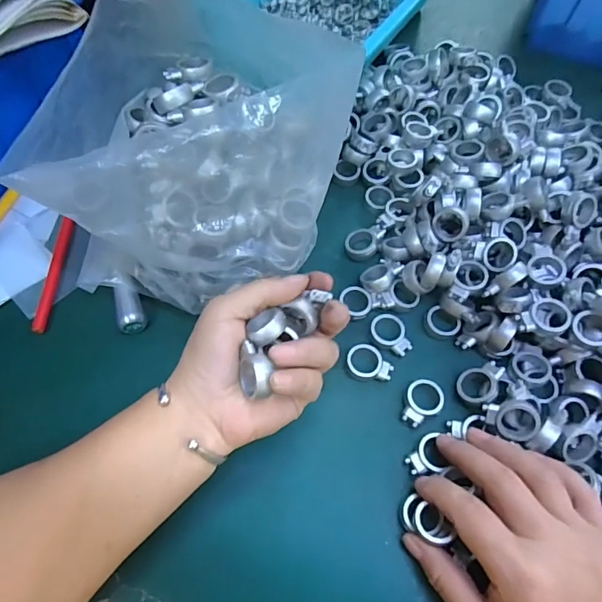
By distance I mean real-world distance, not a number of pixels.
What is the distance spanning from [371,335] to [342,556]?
15.2 centimetres

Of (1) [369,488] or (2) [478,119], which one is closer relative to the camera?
(1) [369,488]

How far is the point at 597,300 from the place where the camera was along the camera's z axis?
1.046 feet

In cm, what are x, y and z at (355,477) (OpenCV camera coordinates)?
(3.6, 11.8, 29.6)

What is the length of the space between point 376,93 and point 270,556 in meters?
0.39

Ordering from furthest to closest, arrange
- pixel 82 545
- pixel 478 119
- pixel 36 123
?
pixel 478 119, pixel 36 123, pixel 82 545

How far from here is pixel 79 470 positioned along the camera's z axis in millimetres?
226

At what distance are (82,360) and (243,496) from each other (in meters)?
0.16

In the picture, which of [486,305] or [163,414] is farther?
[486,305]

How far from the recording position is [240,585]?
0.867 feet

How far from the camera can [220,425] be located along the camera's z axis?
0.24 m

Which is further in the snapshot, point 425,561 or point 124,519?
point 425,561

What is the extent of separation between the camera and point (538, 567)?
223 mm

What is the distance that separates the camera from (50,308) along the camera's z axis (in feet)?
1.10

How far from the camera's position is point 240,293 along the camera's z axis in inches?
10.05

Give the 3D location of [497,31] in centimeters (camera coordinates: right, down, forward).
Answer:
(21.8, -30.1, 53.4)

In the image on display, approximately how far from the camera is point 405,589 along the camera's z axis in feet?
0.88

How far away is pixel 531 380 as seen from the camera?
1.050ft

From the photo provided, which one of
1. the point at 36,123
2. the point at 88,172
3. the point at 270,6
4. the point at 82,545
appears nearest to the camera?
the point at 82,545

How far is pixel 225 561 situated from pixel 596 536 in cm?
21.0

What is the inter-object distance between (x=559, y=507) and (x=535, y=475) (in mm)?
18

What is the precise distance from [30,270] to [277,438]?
0.781ft

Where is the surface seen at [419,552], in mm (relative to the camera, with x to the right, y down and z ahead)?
(70, 151, 265)
